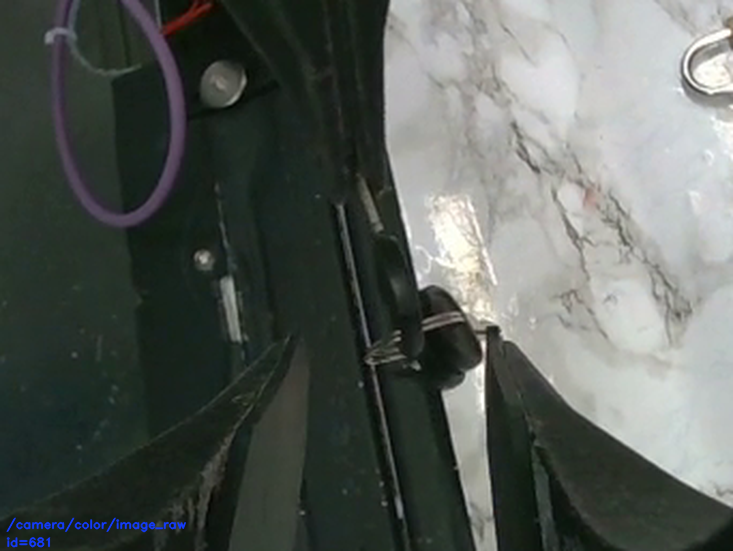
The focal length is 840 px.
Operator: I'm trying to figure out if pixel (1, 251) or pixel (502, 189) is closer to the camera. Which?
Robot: pixel (502, 189)
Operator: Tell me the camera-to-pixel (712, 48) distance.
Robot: 37.3cm
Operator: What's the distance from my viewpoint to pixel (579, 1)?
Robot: 40.6cm
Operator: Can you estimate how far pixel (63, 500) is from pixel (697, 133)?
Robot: 34.6cm
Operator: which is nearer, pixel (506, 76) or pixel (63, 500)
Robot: pixel (63, 500)
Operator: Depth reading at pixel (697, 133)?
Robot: 36.8cm
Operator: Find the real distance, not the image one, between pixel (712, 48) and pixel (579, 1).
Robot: 7.1cm
